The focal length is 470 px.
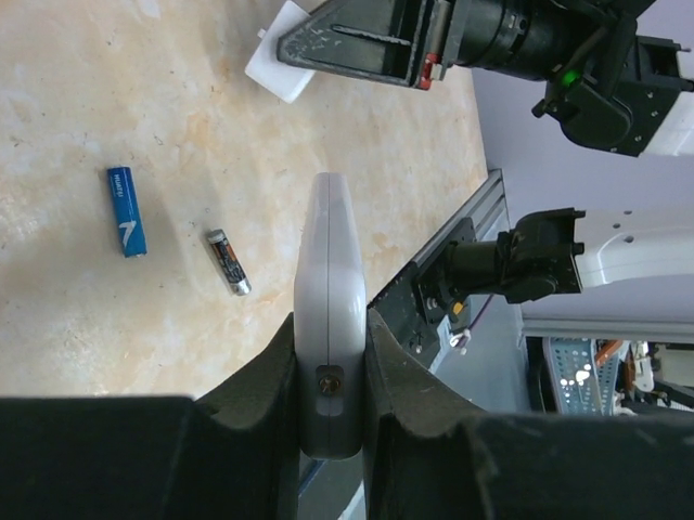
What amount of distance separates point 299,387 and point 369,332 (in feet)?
0.085

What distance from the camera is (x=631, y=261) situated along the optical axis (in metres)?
0.439

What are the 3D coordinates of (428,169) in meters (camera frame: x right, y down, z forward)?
(0.095, -0.105, 0.548)

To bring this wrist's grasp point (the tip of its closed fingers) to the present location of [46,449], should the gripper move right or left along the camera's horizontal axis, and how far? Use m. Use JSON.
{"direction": "left", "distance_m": 0.016}

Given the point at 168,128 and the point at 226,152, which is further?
the point at 226,152

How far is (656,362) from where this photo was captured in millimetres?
1288

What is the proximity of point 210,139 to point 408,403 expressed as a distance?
0.768 ft

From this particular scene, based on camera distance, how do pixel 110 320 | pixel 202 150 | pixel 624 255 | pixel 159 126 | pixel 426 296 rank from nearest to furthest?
pixel 110 320
pixel 159 126
pixel 202 150
pixel 624 255
pixel 426 296

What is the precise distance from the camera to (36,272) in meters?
0.190

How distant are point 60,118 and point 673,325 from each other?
891 mm

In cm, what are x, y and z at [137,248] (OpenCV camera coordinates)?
(-10.0, -0.5, 22.0)

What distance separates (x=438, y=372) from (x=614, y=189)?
0.436 m

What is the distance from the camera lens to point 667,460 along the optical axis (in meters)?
0.032

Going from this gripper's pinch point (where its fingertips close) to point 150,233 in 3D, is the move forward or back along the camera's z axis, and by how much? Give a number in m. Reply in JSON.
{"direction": "forward", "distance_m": 0.087}

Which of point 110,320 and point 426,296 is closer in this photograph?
point 110,320

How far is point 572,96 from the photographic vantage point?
0.319 meters

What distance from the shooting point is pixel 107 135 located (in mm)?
218

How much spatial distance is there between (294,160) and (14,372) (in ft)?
0.709

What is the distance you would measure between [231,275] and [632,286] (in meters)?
0.747

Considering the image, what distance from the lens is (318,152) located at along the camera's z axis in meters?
0.362

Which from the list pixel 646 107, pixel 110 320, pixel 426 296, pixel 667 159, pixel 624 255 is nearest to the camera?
pixel 110 320

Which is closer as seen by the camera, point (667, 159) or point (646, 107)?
point (646, 107)

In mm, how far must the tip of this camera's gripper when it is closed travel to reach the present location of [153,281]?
129

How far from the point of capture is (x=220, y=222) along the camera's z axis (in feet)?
0.908

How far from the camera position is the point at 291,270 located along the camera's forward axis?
32.9 centimetres

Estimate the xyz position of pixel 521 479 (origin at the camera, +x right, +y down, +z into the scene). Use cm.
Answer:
(1.4, 1.7, 3.7)

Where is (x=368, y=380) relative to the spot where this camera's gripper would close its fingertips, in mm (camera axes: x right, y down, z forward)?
(8, 7, -47)
